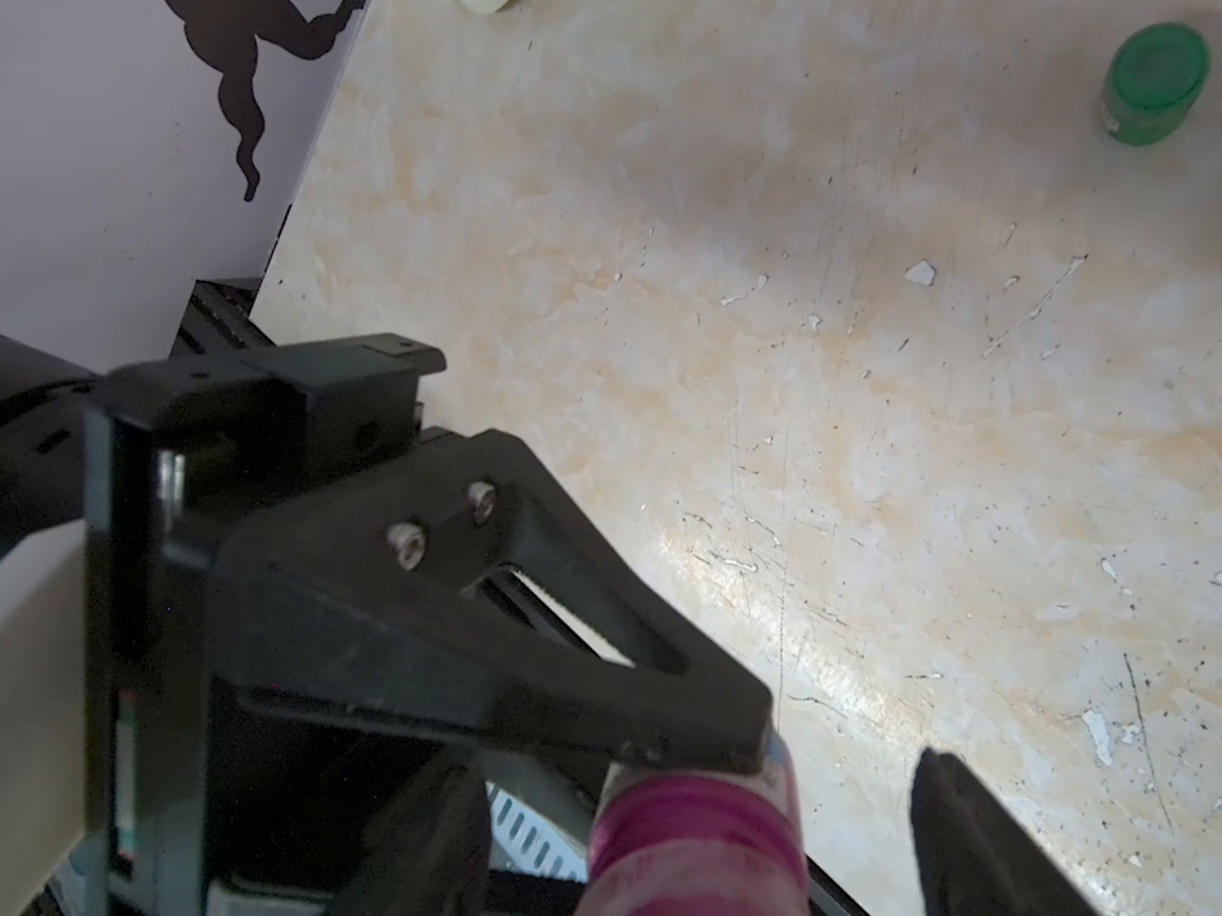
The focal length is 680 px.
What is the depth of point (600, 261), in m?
0.403
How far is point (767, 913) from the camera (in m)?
0.086
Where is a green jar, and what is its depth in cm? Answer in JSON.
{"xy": [1155, 80], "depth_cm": 26.0}
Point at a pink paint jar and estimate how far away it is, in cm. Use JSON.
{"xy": [697, 885], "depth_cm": 8.6}
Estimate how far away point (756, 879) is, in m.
0.087
